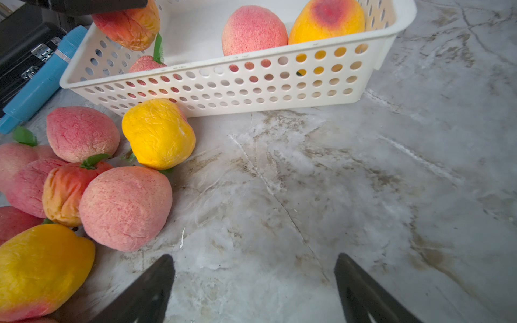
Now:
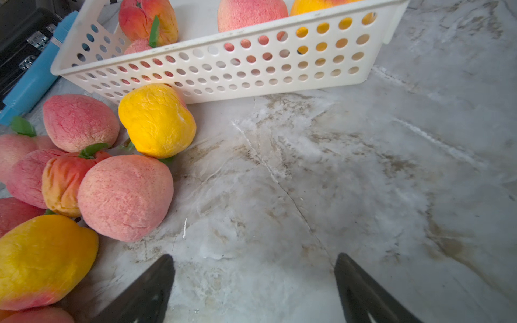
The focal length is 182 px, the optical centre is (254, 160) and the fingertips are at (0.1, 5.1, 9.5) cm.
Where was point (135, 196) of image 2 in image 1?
[136, 206]
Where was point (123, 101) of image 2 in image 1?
[127, 115]
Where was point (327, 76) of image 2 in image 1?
[323, 95]
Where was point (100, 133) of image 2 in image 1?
[101, 144]
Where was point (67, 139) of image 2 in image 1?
[69, 149]
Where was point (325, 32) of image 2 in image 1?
[322, 59]
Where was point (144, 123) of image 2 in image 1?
[146, 137]
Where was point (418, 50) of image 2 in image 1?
[401, 75]
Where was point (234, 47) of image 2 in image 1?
[239, 68]
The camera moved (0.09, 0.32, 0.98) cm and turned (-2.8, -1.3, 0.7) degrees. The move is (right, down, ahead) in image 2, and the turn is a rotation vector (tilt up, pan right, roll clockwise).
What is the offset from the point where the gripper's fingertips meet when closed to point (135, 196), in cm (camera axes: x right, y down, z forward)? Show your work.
Match in image 1: (136, 206)
Lens distortion: small
With the camera's turn undone = (136, 206) rotated by (2.8, 1.3, -0.7) degrees = (144, 197)
Parallax in x = 144 - 135 = 9 px, too small to triangulate
Depth by eye: about 14.9 cm
Right of the camera: about -9.8 cm
Down from the camera: about 2.7 cm
From the fingertips = (right, down, depth) - fingertips = (-9.8, 2.7, 14.9) - (0.1, 5.1, 9.5) = (-9.9, -2.4, 5.4) cm
Is that point where the fingertips would close? no
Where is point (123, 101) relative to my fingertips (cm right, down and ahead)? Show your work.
Match in image 1: (127, 115)
Lens distortion: small
With the camera's turn undone = (127, 115) rotated by (2.8, 1.3, -0.7) degrees = (131, 108)
Parallax in x = 131 - 123 = 8 px, too small to triangulate
Depth by eye: about 17.2 cm
Right of the camera: about -12.4 cm
Down from the camera: about -5.2 cm
From the fingertips = (right, down, depth) - fingertips = (-12.4, -5.2, 17.2) - (0.1, 5.1, 9.5) = (-12.5, -10.3, 7.7) cm
Is that point where the fingertips would close? no
